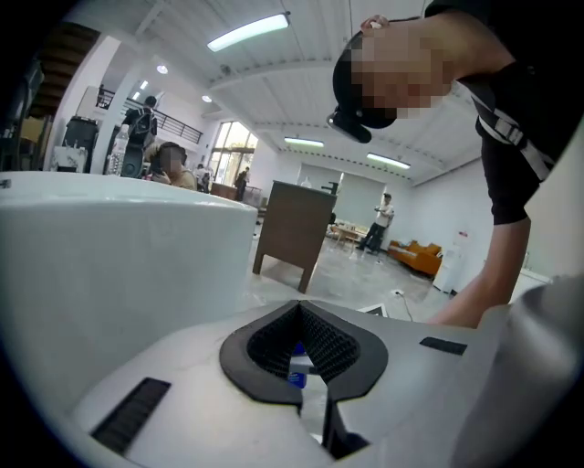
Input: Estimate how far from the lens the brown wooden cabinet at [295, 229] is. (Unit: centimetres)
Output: 100.8 cm.
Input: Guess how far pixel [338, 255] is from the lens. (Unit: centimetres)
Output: 274.3 cm.
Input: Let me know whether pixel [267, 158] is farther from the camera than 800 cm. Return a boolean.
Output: False
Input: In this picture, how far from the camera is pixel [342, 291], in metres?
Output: 1.268 m.
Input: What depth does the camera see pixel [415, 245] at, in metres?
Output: 3.607 m.
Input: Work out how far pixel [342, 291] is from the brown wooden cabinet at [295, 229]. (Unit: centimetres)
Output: 80.0 cm.
